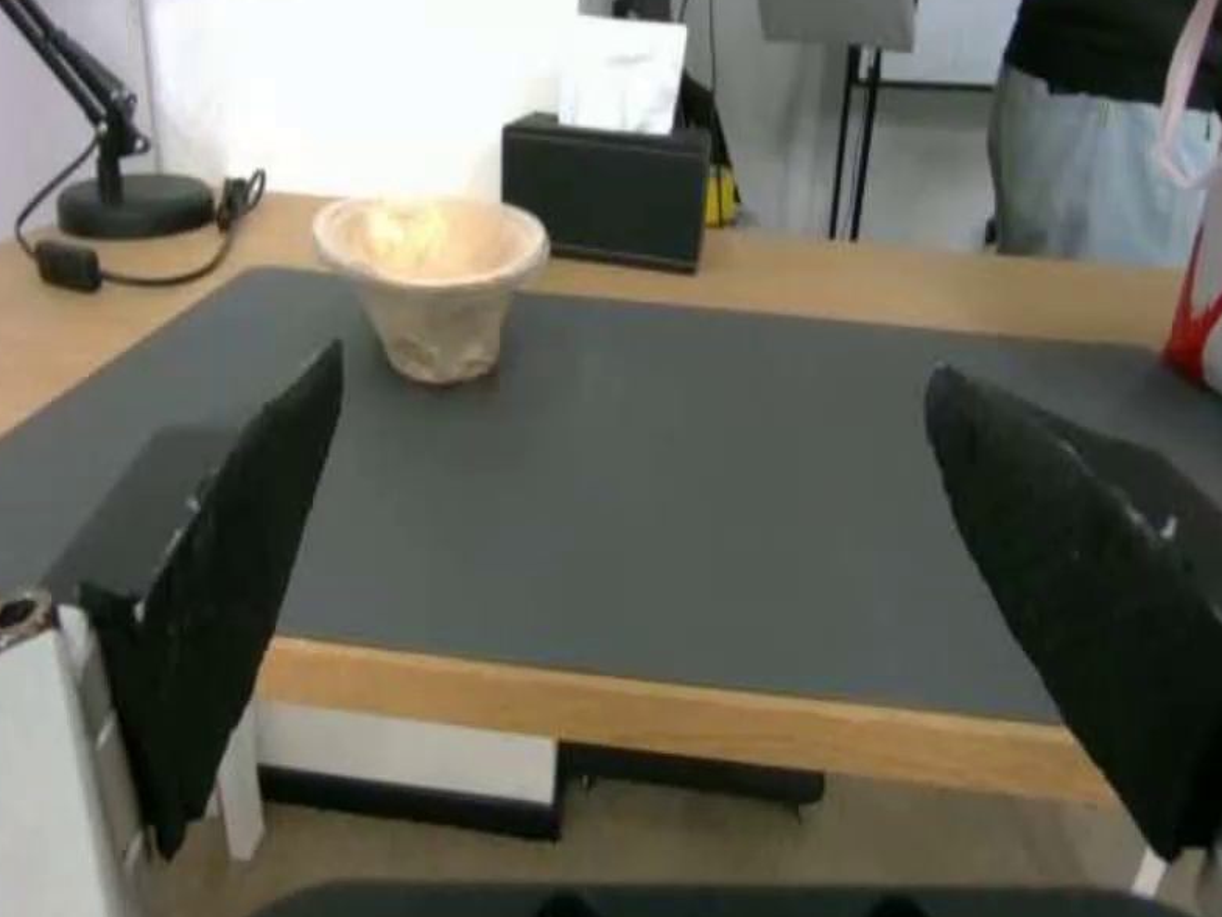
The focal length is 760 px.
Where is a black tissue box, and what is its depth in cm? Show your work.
Position in the image: (618, 196)
Endpoints: (503, 182), (706, 202)
Apparent size = sqrt((706 - 503)**2 + (202 - 182)**2) = 204 px
Real size ~ 19.6 cm
Depth = focal length * real size / apparent size = 760 * 19.6 / 204 = 73.0 cm
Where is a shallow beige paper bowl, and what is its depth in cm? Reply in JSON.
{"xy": [431, 298], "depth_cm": 43.0}
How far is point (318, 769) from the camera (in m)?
1.24
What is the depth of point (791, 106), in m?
3.08
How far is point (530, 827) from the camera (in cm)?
122.4
